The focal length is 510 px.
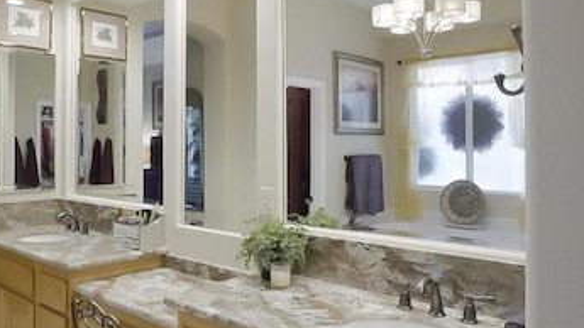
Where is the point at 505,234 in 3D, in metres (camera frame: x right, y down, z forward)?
(0.64, 0.21, 1.66)

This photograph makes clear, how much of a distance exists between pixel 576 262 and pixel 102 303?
182 cm

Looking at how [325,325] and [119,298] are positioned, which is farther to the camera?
[119,298]

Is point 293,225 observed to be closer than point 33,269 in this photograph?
Yes

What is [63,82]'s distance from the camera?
341 cm

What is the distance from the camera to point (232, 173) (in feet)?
7.81

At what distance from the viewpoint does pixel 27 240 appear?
284cm

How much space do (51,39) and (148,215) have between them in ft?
5.12

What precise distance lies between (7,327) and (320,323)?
2.10 m

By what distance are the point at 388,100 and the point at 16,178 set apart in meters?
2.57

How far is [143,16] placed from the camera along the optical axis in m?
2.89

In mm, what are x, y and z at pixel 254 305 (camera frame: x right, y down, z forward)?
(-127, 457, 1667)

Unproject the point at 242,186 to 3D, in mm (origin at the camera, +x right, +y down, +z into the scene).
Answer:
(-231, 103, 2319)

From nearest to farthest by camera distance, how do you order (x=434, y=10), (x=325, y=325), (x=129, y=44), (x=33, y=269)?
(x=325, y=325), (x=434, y=10), (x=33, y=269), (x=129, y=44)

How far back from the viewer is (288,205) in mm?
2159

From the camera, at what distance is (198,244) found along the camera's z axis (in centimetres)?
244

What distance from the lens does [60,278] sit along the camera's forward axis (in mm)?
2294

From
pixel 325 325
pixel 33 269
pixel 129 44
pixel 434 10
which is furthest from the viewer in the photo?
pixel 129 44

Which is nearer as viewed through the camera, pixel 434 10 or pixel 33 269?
pixel 434 10

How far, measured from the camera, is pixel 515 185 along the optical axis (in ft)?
5.56

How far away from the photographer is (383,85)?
1.96 meters

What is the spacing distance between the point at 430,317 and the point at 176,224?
1.37 meters

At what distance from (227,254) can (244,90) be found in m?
0.75
